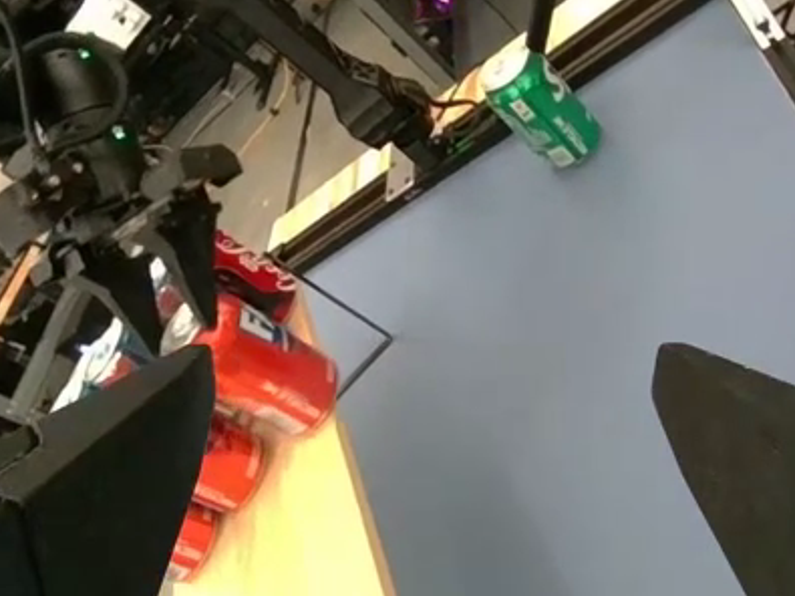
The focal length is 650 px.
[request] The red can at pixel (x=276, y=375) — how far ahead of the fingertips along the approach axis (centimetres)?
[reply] 31.2
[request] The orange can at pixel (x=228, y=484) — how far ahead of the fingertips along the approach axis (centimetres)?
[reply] 32.3
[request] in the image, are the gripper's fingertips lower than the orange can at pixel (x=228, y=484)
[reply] no
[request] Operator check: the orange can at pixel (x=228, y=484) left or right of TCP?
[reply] left
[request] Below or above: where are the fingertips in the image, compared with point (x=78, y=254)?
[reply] below
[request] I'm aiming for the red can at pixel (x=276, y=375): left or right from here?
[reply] left
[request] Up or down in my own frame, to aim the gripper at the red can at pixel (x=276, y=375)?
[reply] down
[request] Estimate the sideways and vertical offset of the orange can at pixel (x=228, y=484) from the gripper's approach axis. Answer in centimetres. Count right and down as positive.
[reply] [-12.7, 28.3]
